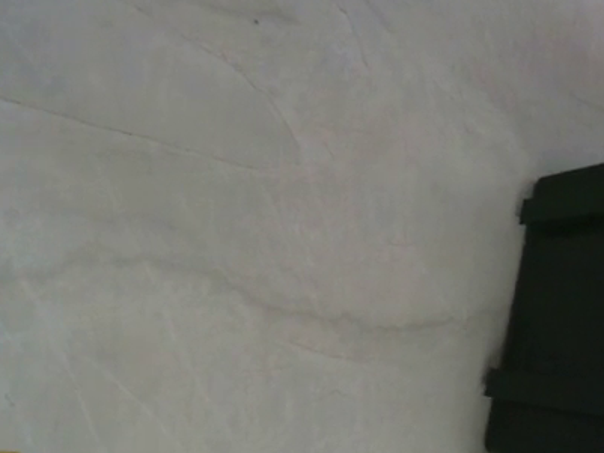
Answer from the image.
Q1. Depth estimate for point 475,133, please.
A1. 11.8 in

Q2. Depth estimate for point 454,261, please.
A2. 11.2 in

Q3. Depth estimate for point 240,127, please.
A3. 9.4 in

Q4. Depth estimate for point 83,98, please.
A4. 8.3 in

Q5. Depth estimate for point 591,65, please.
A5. 13.9 in

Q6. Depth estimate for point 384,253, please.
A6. 10.4 in

